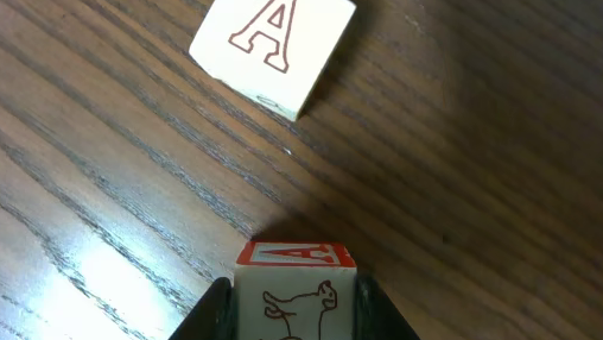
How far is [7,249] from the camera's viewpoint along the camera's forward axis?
0.385ft

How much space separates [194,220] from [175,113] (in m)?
0.034

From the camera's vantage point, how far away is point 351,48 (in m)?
0.123

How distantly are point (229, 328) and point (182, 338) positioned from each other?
0.020 metres

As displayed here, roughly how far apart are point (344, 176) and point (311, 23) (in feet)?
0.163

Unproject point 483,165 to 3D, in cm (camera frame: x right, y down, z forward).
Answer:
(5.8, -0.1, 12.5)

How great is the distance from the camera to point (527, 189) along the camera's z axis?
0.126 m

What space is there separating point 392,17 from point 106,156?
101 millimetres

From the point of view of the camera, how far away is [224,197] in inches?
4.76

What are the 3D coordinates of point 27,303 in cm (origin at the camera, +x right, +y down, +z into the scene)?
(-8.7, 4.2, 11.8)

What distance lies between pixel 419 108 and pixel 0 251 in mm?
140

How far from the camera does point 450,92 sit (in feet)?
0.409

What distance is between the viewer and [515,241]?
0.126 meters

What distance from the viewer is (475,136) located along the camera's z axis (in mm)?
125

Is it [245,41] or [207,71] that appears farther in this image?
[207,71]

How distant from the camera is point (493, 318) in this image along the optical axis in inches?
4.97

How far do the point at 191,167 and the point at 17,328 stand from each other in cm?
7.6

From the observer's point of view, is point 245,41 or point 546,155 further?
point 546,155

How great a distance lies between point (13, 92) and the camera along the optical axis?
4.60 inches

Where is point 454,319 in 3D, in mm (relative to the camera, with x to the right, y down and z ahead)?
(49, 48, 125)
